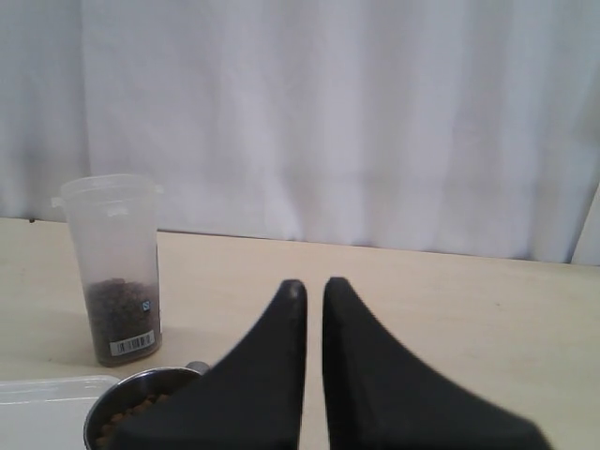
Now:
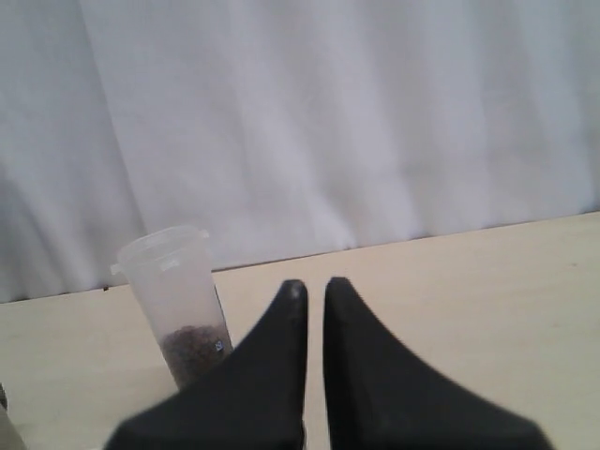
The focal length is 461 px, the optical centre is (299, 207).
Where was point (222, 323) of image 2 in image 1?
[155, 284]
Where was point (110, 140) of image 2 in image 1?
[76, 68]
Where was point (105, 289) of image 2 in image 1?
[31, 221]
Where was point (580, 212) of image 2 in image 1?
[511, 257]
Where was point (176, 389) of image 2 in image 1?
[89, 339]
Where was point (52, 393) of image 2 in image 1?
out of view
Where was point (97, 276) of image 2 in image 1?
[28, 205]
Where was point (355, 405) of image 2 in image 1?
on the gripper
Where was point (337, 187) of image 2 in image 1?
[297, 177]
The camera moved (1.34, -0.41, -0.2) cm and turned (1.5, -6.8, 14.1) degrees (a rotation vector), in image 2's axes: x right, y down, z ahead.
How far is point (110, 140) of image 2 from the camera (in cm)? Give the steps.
In image 1: (76, 68)
Lens distortion: small
Without the rotation = (76, 68) rotated by (-1.5, 6.8, -14.1) degrees = (117, 136)
Disparity in x = 117 - 110 = 7 px, too small to triangulate
Depth by eye: about 66.6 cm
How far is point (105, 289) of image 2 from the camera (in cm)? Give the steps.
In image 1: (31, 221)
Lens distortion: small
Without the rotation = (31, 221) rotated by (-1.5, 6.8, -14.1) degrees = (111, 287)
Disparity in x = 111 - 105 = 6 px, too small to triangulate
Depth by eye: about 77.7 cm
